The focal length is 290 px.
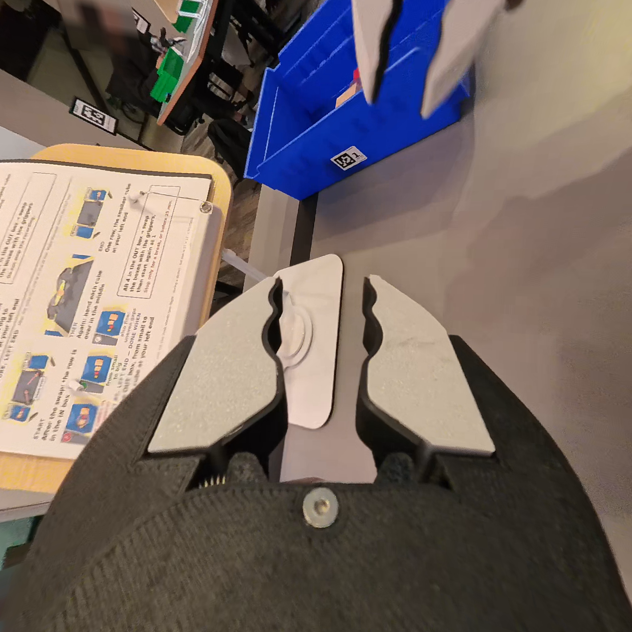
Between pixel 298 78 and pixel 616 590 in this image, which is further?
pixel 298 78

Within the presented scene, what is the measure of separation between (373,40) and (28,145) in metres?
5.021

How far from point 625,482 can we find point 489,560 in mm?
214

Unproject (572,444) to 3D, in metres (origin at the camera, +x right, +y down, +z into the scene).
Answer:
(0.171, 0.084, 0.193)

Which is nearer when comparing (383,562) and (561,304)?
(383,562)

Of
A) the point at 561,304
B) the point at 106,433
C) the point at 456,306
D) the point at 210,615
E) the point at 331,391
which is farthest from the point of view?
the point at 331,391

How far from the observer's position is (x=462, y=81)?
0.863 ft

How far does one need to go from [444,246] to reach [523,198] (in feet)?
0.242

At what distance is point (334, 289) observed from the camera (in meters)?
0.382

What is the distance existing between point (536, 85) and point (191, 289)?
0.368m

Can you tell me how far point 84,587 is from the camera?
4.3 cm

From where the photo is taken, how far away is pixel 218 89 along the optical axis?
3.516 metres

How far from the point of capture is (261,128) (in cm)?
45.2

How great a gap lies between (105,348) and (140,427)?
261 millimetres

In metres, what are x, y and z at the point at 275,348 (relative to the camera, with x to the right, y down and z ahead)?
(-0.015, 0.011, 0.106)

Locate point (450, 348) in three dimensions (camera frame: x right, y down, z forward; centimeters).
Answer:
(4.0, 0.9, 8.6)

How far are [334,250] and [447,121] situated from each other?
0.639 feet

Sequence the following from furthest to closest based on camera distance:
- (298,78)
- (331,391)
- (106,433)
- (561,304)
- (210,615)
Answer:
(298,78), (331,391), (561,304), (106,433), (210,615)

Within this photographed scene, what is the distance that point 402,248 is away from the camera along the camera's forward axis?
1.061 feet

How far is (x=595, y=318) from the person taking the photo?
19.7 centimetres

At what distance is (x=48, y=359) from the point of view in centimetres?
27.7

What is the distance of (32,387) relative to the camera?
27.1cm

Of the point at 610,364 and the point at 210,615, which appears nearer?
the point at 210,615
